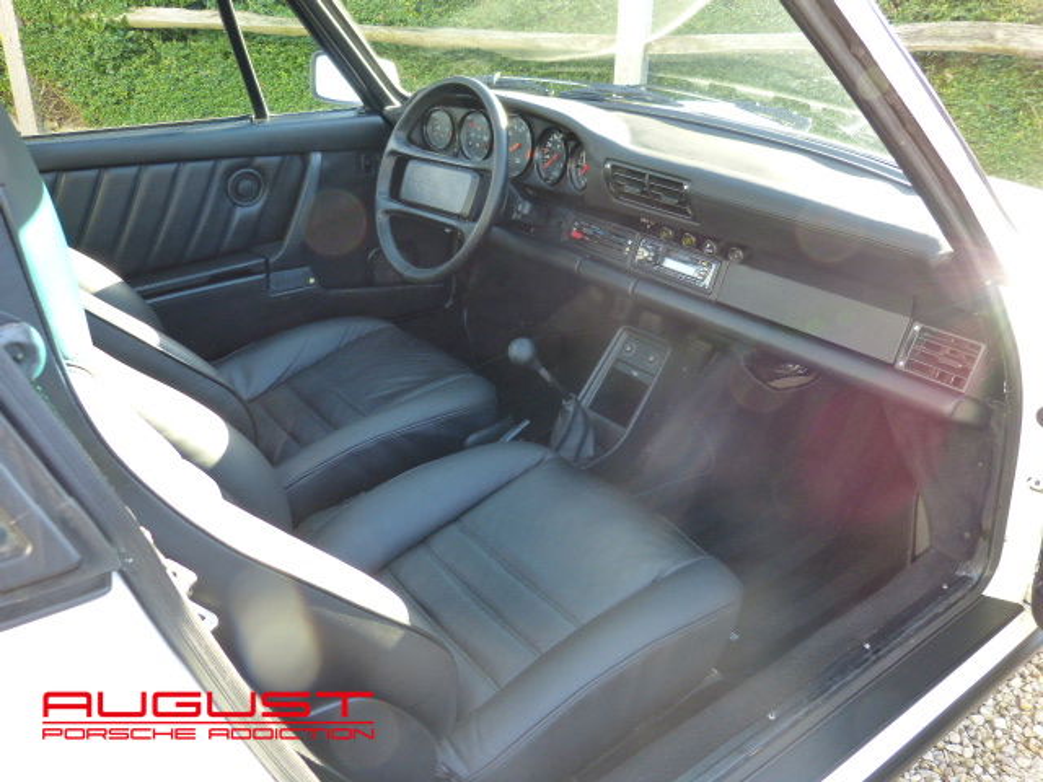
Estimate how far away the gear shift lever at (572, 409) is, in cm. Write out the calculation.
Endpoints: (523, 337), (585, 462)
Real size ≈ 24.3 cm
Size in the image = √((585 - 523)² + (462 - 337)²) = 140 px
Focal length ≈ 870 px
Distance from the camera = focal length · real size / size in the image = 870 · 24.3 / 140 = 151.0 cm
